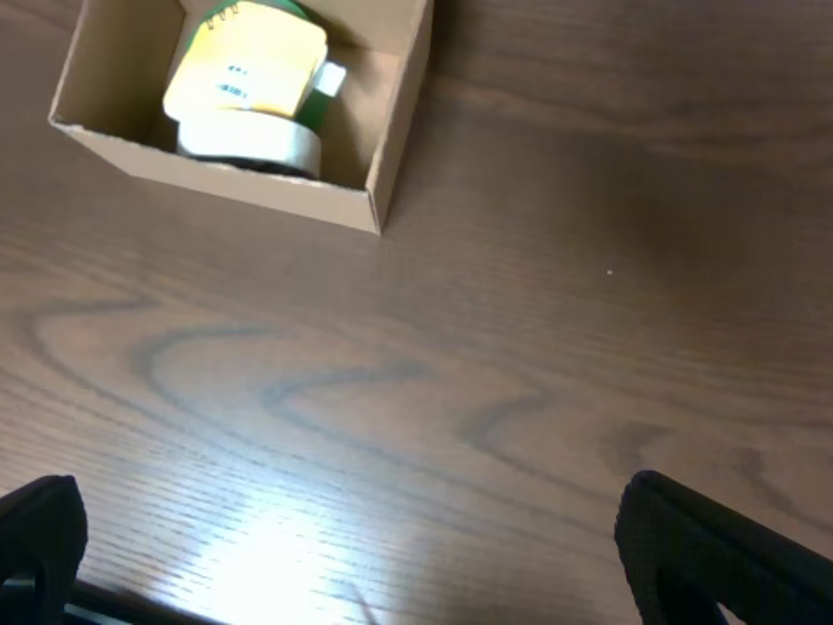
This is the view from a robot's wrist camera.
The forward offset of the yellow spiral notebook located at column 254, row 59 from the gripper's fingertips along the tool axis is 25.9 cm.
In the wrist camera image, the vertical offset of the yellow spiral notebook located at column 254, row 59 from the gripper's pointing line is 6.8 cm up.
For the fingertips to be even with the box located at column 134, row 32, the arm must advance 33.2 cm.
Getting the TCP in line with the box located at column 134, row 32 takes 14.0 cm left and 8.5 cm up.
Relative to my fingers, the yellow spiral notebook located at column 254, row 59 is on my left.
